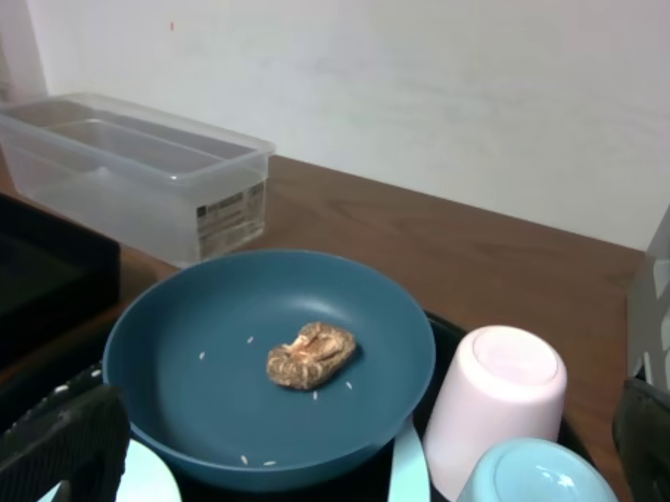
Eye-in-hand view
Can you tell if point [579, 374] is more than 900 millimetres away from the camera? (Y/N) -> N
Distance from point [187, 337] to point [90, 355]? A rough figure will do. Spell it out. -> sixty-four millimetres
Give me the depth of point [217, 227]. A rough figure will do. Spell it out. -> four hundred sixty-one millimetres
Depth-wise, point [405, 162] or point [329, 418]: which comes first? -> point [329, 418]
Checking: how far is point [626, 439] from my camera right now? A rough figure will do. Spell it out. -> eighty-seven millimetres
Checking: how far is point [90, 355] from my camera right now? A rough figure will do. Spell it out. -> three hundred thirty-nine millimetres
